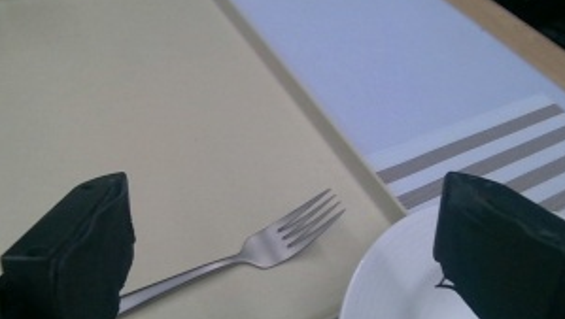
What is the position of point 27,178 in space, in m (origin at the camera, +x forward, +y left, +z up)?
(0.242, 0.159, -0.012)

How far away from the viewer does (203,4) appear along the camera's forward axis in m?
0.40

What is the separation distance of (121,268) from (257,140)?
0.713 ft

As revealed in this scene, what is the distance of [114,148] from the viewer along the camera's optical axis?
0.881 ft

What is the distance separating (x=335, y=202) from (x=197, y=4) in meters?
0.24

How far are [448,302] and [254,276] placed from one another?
107 mm

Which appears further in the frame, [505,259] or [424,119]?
[424,119]

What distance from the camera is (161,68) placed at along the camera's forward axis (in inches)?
12.88

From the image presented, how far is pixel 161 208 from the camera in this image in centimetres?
24.6

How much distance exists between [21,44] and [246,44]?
0.19 meters

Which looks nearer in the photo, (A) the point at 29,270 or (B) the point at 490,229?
(A) the point at 29,270

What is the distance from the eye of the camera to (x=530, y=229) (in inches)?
2.84

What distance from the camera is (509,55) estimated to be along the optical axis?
422mm

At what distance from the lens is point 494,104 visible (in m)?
0.37

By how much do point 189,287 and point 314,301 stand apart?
2.71 inches

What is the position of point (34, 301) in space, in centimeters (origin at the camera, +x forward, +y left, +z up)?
(5.9, 3.8, -2.2)

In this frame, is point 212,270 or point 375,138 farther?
point 375,138

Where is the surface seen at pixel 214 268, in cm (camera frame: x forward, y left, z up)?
(22.7, 3.9, -6.2)

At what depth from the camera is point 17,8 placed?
0.35m

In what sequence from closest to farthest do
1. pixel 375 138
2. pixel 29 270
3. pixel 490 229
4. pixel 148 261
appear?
pixel 29 270 < pixel 490 229 < pixel 148 261 < pixel 375 138

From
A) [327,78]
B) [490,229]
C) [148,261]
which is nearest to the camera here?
[490,229]

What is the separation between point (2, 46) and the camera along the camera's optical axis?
313 millimetres

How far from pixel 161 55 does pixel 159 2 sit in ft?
0.27
